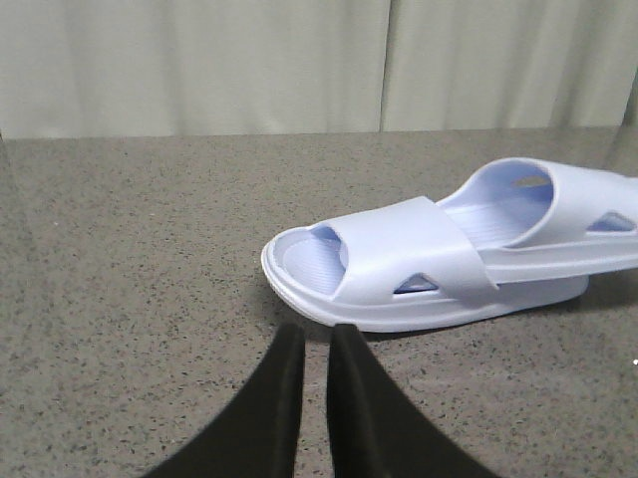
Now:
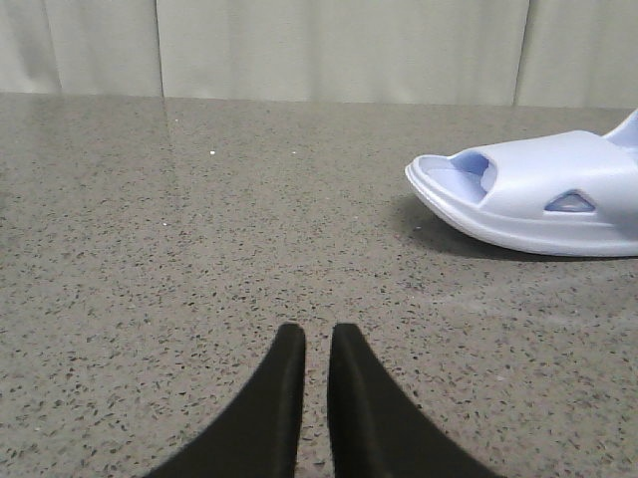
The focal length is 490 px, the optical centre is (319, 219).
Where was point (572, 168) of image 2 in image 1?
[416, 250]
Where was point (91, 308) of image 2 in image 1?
out of view
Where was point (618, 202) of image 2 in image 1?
[458, 281]
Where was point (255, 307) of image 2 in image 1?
[95, 457]
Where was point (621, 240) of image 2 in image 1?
[464, 310]
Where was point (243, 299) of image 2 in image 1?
[81, 448]
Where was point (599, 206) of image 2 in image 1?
[441, 286]
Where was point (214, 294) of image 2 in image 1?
[47, 446]
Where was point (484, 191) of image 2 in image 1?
[343, 268]
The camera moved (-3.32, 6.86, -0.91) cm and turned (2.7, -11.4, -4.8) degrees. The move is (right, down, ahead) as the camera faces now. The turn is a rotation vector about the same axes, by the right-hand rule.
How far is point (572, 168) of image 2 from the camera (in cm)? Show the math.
Match in image 1: (416, 250)
Lens distortion: small
With the camera's turn undone = (416, 250) rotated by (-2.7, 11.4, 4.8) degrees = (519, 289)
Parallax in y = 289 - 168 = 121 px
Pixels from centre = 289 - 219 = 70 px
Depth = (focal length * move down - pixels from centre * move ahead) / parallax = (490 * 6.86 - 70 * (-0.91)) / 121 = (3361.4 - (-63.7)) / 121 = 3425.1 / 121 = 28.3 cm
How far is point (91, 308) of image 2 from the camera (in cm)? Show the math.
Match in image 1: out of view, so can't triangulate
Depth: about 24.2 cm
